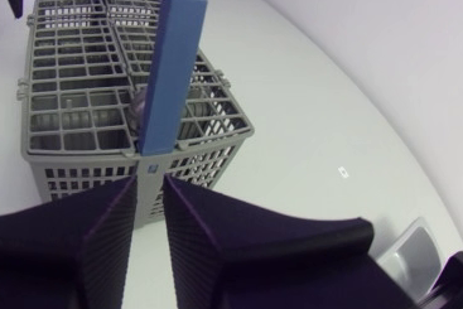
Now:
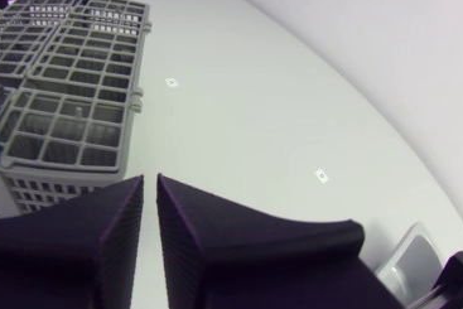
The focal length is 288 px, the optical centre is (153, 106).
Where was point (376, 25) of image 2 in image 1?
[395, 50]
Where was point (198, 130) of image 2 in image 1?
hidden
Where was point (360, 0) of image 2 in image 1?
[383, 26]
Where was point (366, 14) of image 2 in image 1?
[387, 39]
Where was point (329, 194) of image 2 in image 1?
[345, 188]
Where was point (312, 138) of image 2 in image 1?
[333, 140]
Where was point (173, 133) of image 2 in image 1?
hidden
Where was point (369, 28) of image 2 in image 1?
[388, 52]
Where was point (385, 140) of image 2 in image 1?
[393, 152]
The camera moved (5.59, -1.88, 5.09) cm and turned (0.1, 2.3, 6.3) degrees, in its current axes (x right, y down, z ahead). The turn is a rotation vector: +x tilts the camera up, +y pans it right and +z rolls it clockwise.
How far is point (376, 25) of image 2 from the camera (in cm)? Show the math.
Match in image 1: (395, 50)
Lens distortion: too large to triangulate
Depth by eye ≈ 40.6 cm
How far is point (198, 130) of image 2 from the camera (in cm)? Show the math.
Match in image 1: hidden, so can't triangulate
Depth by eye ≈ 33.2 cm
